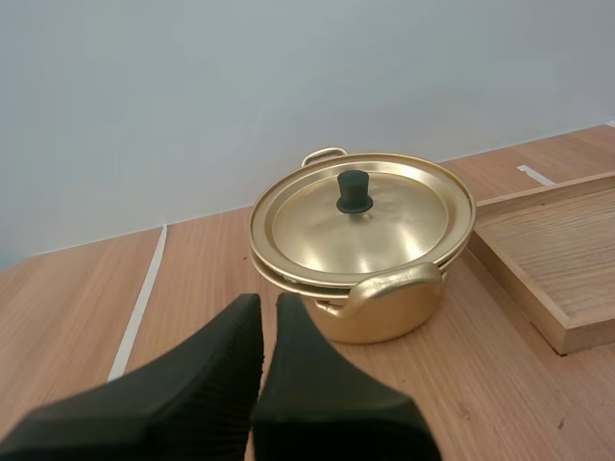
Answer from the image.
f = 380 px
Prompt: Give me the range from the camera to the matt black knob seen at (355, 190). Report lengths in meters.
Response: roughly 0.272 meters

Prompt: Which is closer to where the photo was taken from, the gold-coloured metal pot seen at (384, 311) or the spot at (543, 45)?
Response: the gold-coloured metal pot seen at (384, 311)

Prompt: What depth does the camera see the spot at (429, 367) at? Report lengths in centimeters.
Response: roughly 25.2 centimeters

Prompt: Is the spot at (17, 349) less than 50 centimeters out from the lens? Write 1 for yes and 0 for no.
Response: 1

